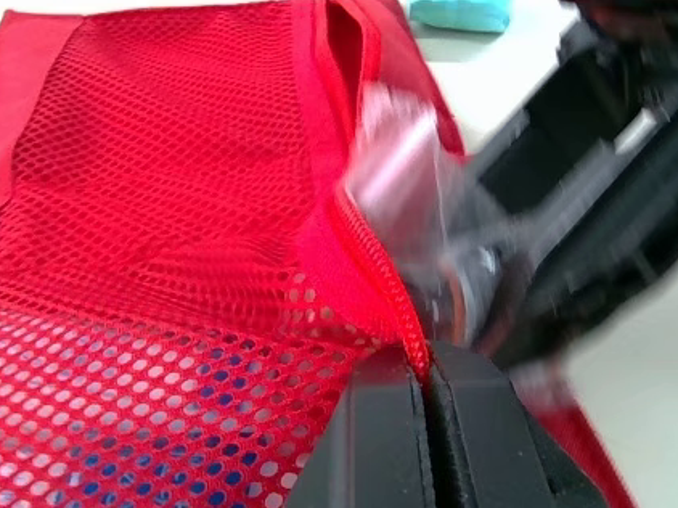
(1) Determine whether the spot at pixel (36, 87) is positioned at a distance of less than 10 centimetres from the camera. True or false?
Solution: false
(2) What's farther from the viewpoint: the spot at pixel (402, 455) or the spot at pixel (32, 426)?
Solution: the spot at pixel (32, 426)
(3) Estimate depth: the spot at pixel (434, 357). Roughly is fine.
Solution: ~8 centimetres
